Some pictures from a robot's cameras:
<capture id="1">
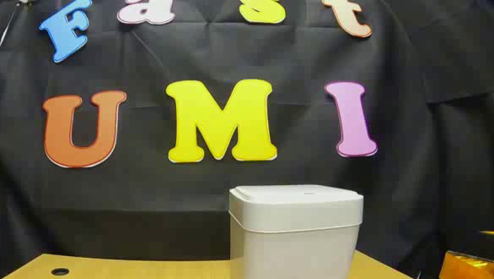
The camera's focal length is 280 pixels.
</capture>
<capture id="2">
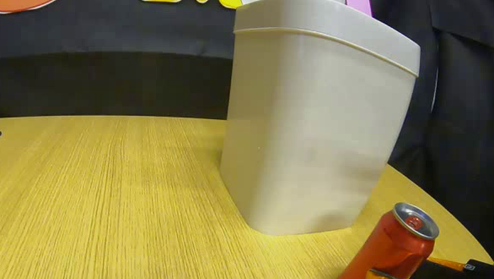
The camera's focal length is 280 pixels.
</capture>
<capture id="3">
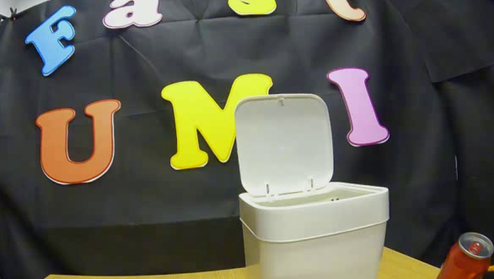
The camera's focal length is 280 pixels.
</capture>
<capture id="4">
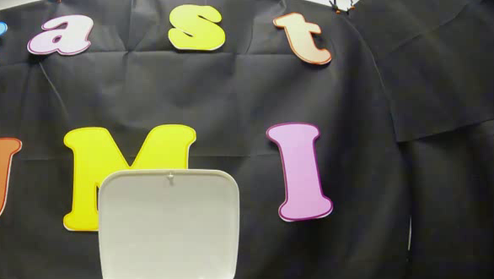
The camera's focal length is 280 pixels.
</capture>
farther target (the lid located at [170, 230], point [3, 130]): point [3, 130]
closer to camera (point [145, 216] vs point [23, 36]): point [145, 216]
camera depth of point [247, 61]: 78 cm
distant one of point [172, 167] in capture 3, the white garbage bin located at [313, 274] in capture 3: point [172, 167] in capture 3
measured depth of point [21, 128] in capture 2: 37 cm
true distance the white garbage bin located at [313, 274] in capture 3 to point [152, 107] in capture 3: 67 cm
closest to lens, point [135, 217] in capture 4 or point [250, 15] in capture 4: point [135, 217] in capture 4
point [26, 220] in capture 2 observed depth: 17 cm
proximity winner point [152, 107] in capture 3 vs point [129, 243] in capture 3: point [129, 243] in capture 3
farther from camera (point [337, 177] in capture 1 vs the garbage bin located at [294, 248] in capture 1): point [337, 177] in capture 1
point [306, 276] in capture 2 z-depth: 21 cm
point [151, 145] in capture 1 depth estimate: 75 cm
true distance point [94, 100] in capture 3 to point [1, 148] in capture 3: 36 cm
